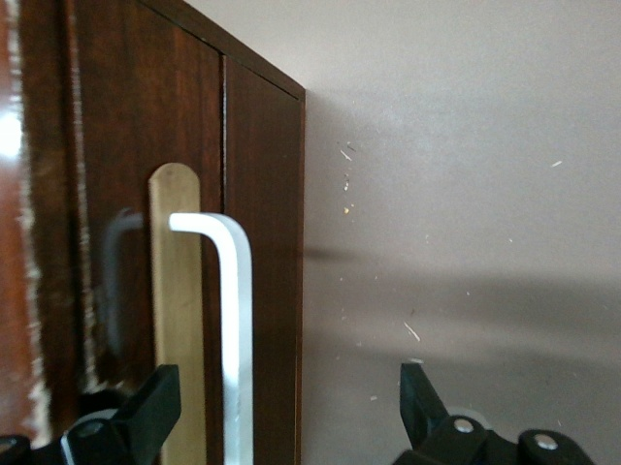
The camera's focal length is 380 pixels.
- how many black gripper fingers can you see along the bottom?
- there are two of them.
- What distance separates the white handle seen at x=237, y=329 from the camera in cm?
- 14.7 centimeters.
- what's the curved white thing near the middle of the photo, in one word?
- handle
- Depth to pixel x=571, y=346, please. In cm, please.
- 24.8 centimeters.
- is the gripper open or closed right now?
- it's open
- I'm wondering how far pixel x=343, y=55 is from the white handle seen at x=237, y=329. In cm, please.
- 22.3 centimeters.
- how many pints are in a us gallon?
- eight pints
